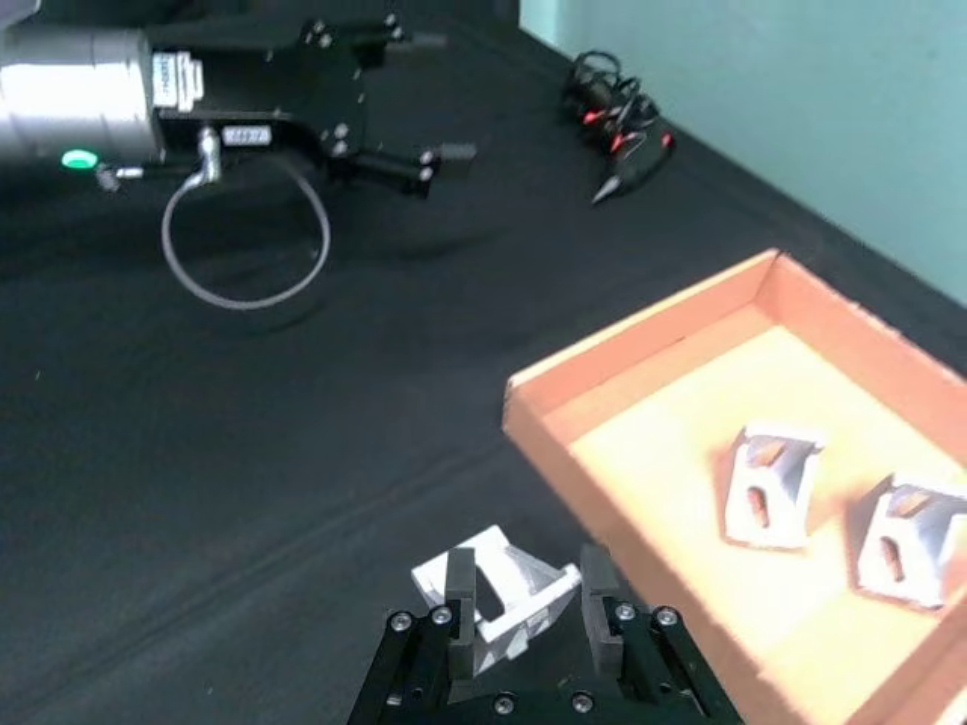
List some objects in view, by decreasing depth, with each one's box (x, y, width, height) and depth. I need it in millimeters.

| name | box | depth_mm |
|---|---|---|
| black cable bundle | [562, 50, 98, 97] | 483 |
| cardboard box | [505, 251, 462, 474] | 317 |

